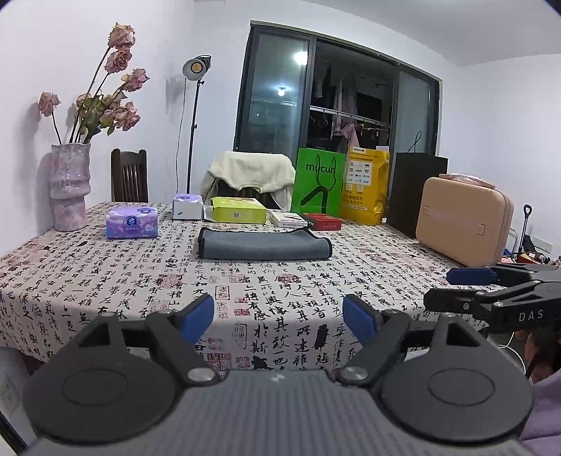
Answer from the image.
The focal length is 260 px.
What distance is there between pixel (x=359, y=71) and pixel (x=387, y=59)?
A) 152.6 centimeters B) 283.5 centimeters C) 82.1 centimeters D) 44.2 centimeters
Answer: D
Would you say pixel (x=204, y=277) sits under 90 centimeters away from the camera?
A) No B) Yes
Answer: B
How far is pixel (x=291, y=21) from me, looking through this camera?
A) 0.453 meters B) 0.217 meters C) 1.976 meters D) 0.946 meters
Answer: C
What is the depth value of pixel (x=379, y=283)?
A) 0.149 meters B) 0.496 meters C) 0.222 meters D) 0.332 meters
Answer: B
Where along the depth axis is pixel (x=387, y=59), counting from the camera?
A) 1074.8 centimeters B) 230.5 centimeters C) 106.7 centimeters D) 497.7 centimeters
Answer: B
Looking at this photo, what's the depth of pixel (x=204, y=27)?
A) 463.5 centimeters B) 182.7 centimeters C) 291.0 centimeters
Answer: B
